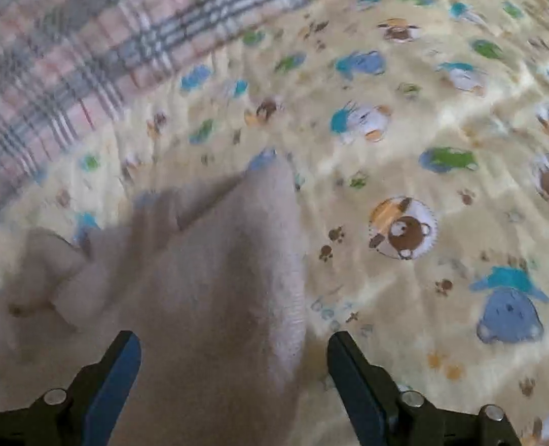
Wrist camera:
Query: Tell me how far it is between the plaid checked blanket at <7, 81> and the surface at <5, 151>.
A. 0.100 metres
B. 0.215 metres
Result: A. 0.100 metres
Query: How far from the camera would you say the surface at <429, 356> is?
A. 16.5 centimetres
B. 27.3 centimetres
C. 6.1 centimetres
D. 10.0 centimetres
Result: D. 10.0 centimetres
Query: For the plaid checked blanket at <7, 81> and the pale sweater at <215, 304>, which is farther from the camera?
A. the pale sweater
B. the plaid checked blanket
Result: B. the plaid checked blanket
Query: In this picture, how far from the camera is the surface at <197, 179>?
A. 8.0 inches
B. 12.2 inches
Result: A. 8.0 inches
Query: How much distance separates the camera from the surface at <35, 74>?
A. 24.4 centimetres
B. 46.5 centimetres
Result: A. 24.4 centimetres
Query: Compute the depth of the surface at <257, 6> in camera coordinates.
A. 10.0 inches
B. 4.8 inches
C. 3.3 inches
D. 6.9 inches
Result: A. 10.0 inches
